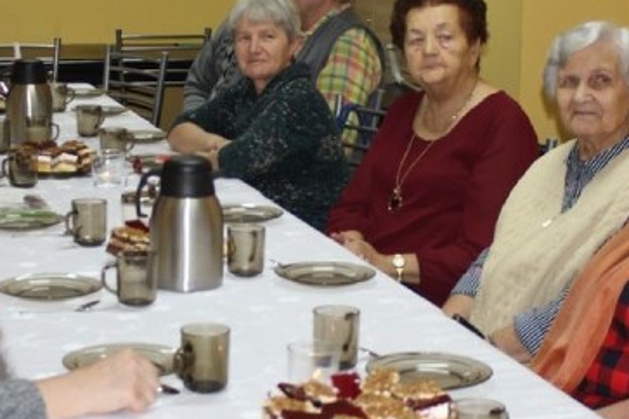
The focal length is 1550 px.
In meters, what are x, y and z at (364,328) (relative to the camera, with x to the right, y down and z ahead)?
(0.08, 0.20, 2.54)

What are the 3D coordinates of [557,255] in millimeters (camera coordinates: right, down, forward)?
(475, 90, 3026)

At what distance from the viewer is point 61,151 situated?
3999 millimetres

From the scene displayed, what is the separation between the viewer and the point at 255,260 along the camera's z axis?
2.89 m

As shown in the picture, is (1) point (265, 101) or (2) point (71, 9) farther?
(2) point (71, 9)

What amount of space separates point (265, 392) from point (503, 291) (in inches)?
42.0

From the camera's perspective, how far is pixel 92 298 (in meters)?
2.72

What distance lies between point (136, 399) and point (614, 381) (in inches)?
36.4

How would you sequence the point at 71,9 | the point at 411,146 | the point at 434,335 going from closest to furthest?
the point at 434,335 < the point at 411,146 < the point at 71,9

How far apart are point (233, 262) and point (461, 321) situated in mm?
623

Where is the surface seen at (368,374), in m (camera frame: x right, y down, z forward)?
(0.07, 0.22, 2.10)

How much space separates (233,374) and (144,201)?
1349mm

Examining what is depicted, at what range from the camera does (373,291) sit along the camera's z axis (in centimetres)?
281

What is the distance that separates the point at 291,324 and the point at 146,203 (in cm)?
108

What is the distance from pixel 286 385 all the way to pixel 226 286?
32.5 inches

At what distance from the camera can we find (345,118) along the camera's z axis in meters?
4.78

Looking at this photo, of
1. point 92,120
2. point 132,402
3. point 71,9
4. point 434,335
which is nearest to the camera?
point 132,402

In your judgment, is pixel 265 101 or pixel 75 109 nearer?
pixel 265 101

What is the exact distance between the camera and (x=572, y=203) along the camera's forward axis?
3.13 m

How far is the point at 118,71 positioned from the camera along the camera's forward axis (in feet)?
21.9

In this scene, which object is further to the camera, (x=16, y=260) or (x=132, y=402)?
(x=16, y=260)

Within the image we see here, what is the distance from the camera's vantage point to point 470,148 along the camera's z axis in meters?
3.63

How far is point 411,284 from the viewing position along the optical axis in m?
3.64
